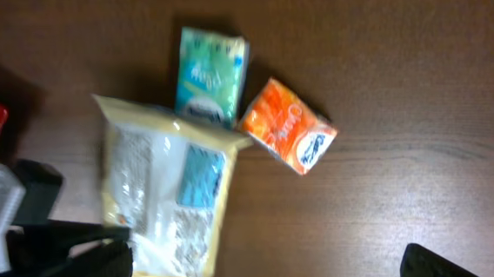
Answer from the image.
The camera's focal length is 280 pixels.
Relative to where the hand is now, is the yellow packet at pixel x=170, y=154 left or right? left
Looking at the image, how far left or right of the fingertips is the green packet at pixel x=212, y=53? No need to be exact. left by 4 centimetres
Give the along-axis distance from the fingertip plane to the yellow packet at pixel x=170, y=154. No need to be exact. about 15 centimetres
how far forward must the claw go to be level with the green packet at pixel x=212, y=53
No need to be exact. about 17 centimetres
Homework: in the wrist camera image, how far above or below the gripper axis is the green packet at pixel x=212, y=53? No need to be exact. up by 5 centimetres
